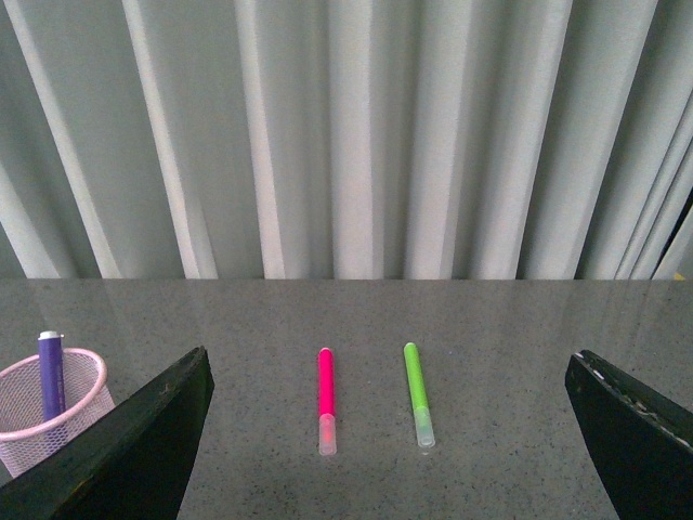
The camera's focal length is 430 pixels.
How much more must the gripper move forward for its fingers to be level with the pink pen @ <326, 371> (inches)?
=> 10.6 inches.
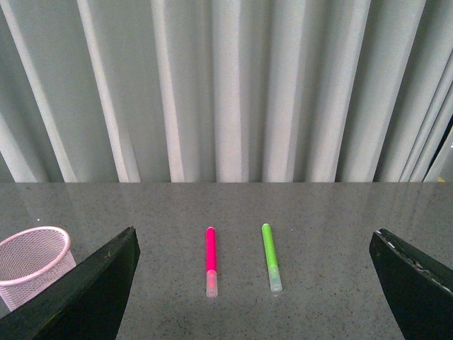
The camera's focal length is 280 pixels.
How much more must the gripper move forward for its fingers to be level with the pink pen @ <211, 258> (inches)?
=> 9.3 inches.
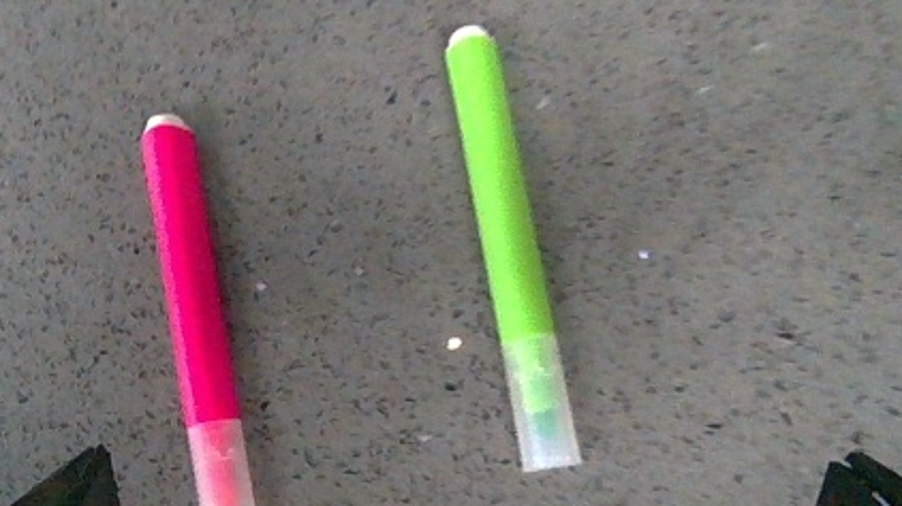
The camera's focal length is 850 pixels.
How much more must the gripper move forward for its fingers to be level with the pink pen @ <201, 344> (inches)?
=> 4.9 inches.
